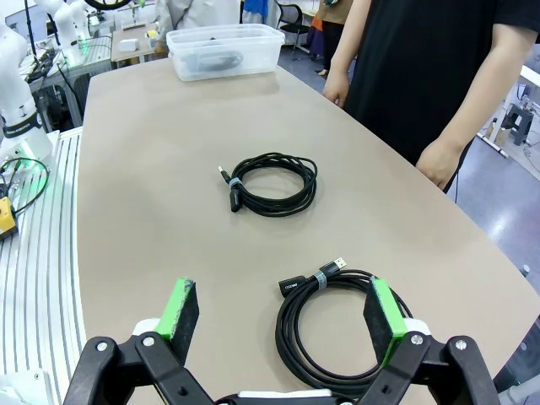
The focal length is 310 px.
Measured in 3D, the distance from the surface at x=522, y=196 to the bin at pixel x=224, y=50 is 2549 mm.
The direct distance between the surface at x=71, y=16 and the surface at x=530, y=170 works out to 3933 mm.
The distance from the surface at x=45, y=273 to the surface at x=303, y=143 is 586 mm.
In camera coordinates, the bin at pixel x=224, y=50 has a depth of 737 mm.
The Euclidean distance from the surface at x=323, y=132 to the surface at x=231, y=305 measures 419 mm.
